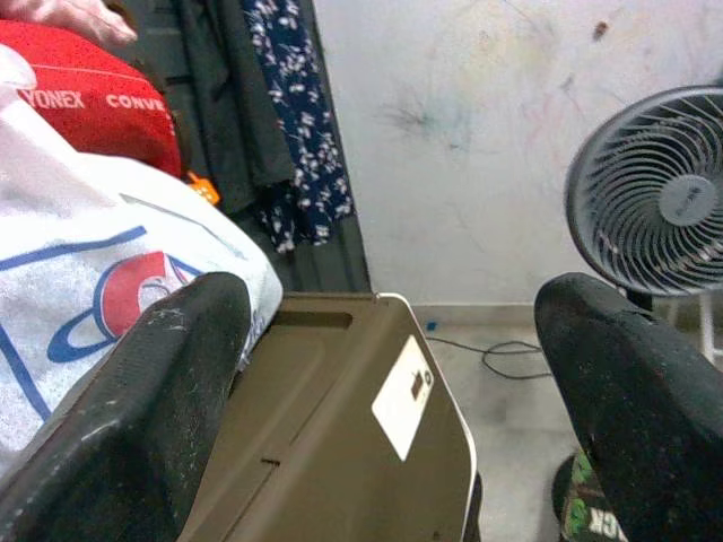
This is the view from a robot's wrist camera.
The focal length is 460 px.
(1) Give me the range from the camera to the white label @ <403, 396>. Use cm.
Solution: 36.6 centimeters from the camera.
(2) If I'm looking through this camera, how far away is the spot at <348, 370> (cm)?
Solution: Estimated at 32.8 centimeters.
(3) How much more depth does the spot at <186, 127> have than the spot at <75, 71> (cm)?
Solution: The spot at <186, 127> is farther by 44.4 centimeters.
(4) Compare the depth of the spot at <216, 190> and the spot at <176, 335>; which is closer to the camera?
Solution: It looks like the spot at <176, 335> is nearer.
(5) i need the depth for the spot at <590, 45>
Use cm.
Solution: Looks like 119.2 centimeters.
